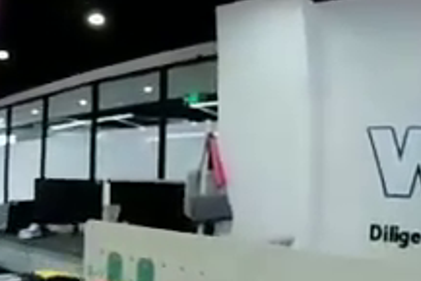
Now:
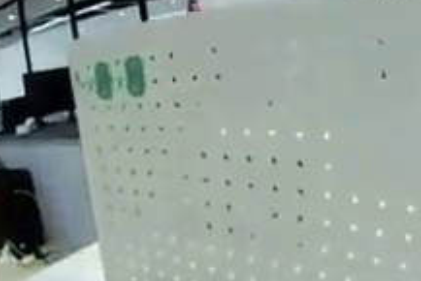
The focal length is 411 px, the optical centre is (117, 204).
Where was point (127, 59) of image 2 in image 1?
[140, 259]
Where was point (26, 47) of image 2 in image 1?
[43, 146]
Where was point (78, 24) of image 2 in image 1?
[98, 133]
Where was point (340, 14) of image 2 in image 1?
[349, 274]
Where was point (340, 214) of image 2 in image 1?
out of view
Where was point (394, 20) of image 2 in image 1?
out of view
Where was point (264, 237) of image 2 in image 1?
out of view
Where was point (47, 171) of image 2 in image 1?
out of view
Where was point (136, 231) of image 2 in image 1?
out of view
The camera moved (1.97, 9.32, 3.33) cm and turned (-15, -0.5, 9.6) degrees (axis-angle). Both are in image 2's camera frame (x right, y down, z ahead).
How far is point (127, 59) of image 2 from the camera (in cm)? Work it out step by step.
Match in image 1: (140, 259)
Lens distortion: too large to triangulate
Estimated depth ≈ 42.8 cm
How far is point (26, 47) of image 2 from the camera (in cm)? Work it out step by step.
Match in image 1: (43, 146)
Lens distortion: too large to triangulate
Estimated depth ≈ 480.2 cm
